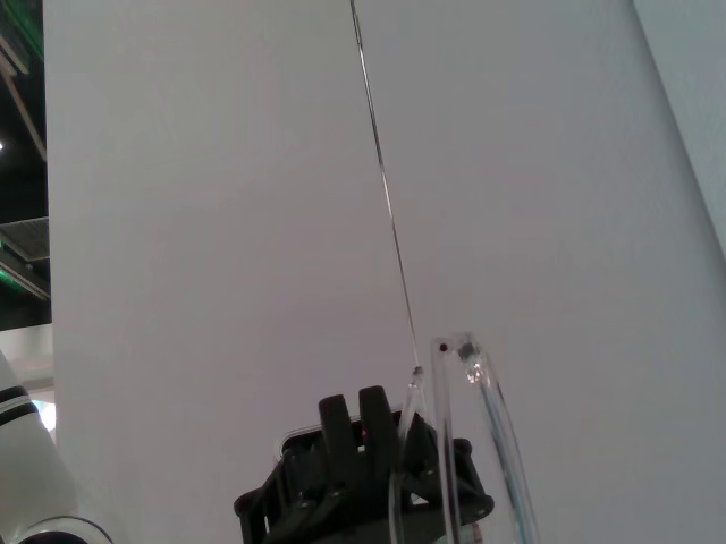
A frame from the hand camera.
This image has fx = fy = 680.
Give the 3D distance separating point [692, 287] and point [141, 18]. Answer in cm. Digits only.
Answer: 71.8
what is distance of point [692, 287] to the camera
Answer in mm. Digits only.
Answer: 761
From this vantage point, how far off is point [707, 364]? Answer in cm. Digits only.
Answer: 74.3
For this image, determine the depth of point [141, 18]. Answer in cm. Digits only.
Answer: 84.8
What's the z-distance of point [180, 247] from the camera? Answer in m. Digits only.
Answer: 0.772
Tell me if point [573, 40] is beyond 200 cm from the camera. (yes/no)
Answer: no
